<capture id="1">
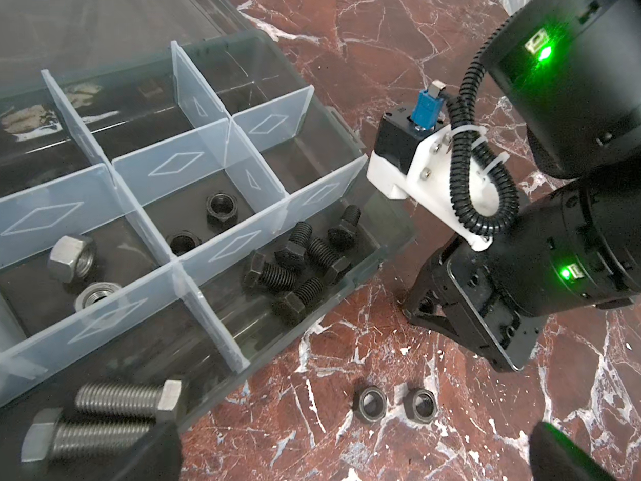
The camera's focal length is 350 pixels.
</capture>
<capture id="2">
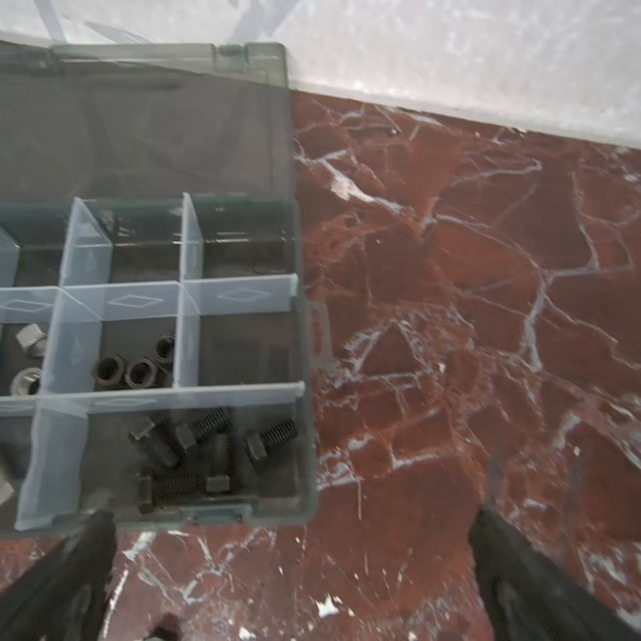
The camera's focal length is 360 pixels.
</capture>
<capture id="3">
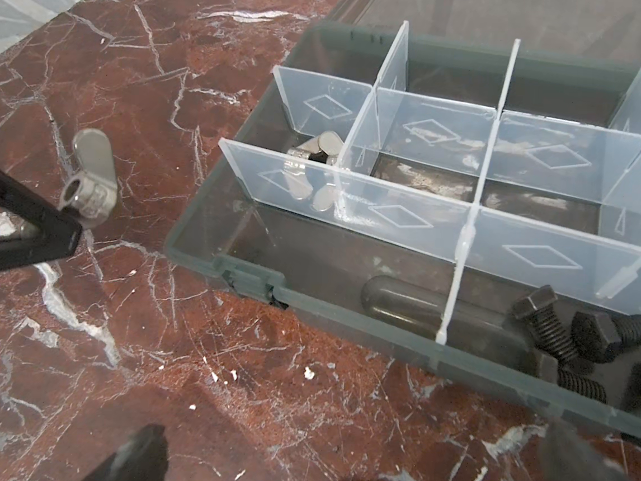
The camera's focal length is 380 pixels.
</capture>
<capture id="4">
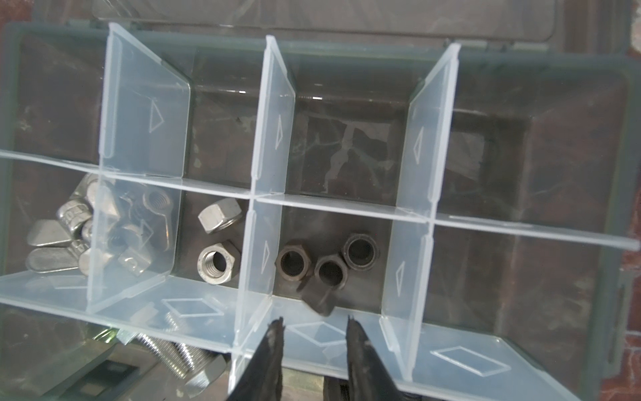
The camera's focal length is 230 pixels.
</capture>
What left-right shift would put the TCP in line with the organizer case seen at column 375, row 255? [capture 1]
Right 1.3 cm

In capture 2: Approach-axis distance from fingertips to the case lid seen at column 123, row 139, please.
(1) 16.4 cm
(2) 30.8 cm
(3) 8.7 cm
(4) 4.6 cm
2

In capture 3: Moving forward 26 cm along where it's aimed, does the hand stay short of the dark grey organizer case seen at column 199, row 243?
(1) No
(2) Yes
1

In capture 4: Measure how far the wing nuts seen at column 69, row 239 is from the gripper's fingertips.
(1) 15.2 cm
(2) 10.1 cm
1

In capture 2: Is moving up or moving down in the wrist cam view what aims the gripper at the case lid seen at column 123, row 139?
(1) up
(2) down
1

